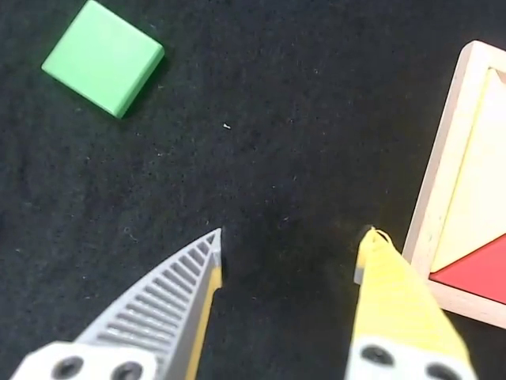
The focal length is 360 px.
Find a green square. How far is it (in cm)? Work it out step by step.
Position in the image: (103, 58)
Opposite edges: (80, 94), (127, 22)
Size in pixels = √((127 - 80)² + (94 - 22)²) = 86 px
Actual size ≈ 3.6 cm
Distance = focal length · actual size / size in pixels = 360 · 3.6 / 86 = 15.1 cm
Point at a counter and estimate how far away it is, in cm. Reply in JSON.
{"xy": [277, 119], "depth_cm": 16.2}
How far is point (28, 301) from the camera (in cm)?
14.9
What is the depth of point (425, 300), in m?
0.093
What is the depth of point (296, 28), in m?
0.166
